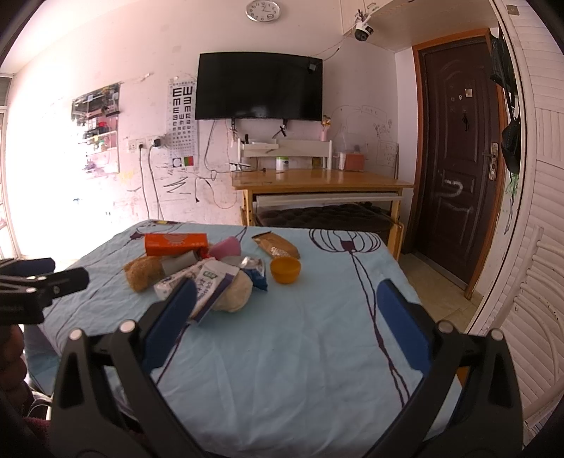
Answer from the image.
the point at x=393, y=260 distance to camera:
32.7 centimetres.
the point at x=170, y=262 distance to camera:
25.7 centimetres.
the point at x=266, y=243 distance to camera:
35.6 centimetres.
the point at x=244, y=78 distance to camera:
130.9 centimetres.
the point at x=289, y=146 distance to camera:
158.7 centimetres.
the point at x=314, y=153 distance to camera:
165.3 centimetres.
